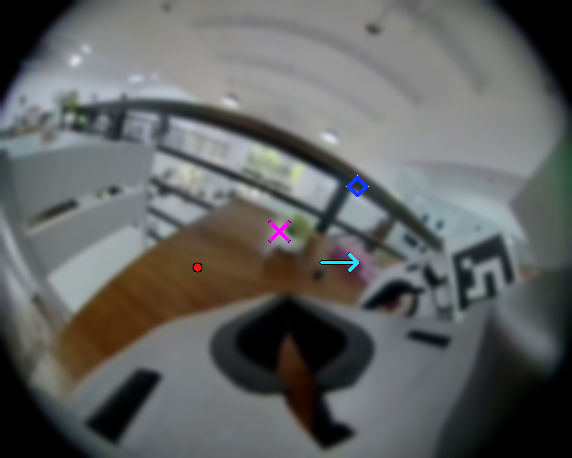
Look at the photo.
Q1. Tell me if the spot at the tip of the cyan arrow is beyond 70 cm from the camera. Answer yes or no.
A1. no

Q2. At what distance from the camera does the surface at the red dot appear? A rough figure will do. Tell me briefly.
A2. About 16 cm.

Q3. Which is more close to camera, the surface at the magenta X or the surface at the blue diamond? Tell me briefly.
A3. That would be the surface at the magenta X.

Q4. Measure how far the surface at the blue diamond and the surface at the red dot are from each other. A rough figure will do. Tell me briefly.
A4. Around 59 cm.

